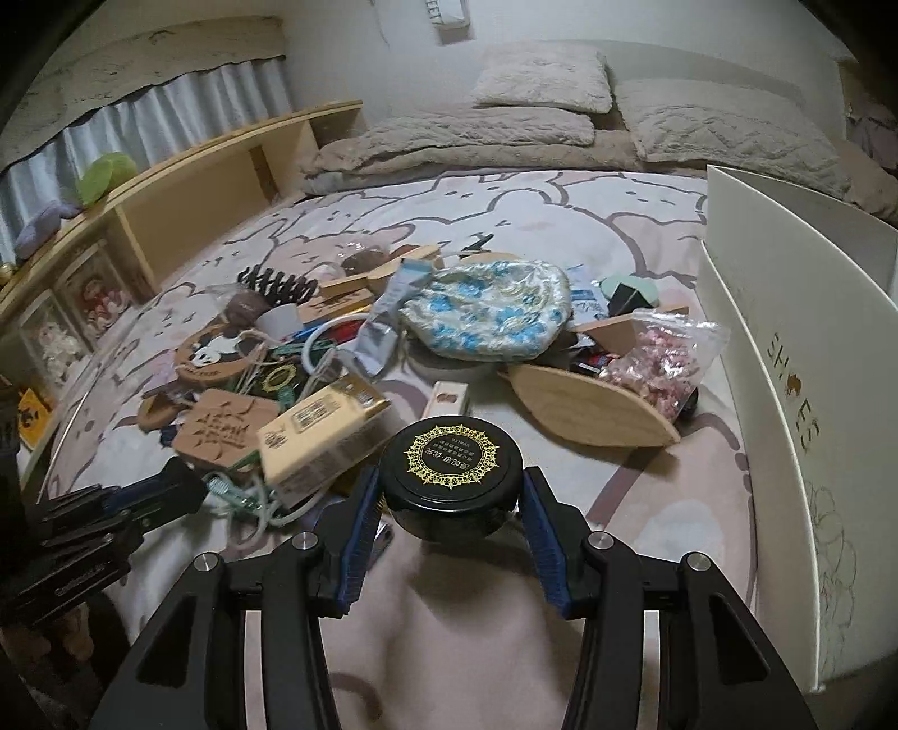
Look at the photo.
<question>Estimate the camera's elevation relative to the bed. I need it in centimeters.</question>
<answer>approx. 14.7 centimetres</answer>
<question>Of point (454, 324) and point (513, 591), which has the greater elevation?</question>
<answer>point (454, 324)</answer>
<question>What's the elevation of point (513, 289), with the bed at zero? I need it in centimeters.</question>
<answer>approx. 3.5 centimetres</answer>
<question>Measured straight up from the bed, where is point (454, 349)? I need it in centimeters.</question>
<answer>approx. 2.9 centimetres</answer>
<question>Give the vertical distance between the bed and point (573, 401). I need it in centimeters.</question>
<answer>approx. 1.8 centimetres</answer>
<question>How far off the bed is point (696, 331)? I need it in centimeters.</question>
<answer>approx. 3.8 centimetres</answer>
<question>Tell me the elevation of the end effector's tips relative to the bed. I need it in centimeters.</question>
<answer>approx. 3.4 centimetres</answer>
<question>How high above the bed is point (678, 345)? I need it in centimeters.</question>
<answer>approx. 3.3 centimetres</answer>
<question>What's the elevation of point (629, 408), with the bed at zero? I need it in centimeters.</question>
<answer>approx. 2.5 centimetres</answer>
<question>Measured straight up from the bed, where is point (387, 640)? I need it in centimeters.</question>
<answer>approx. 0.0 centimetres</answer>
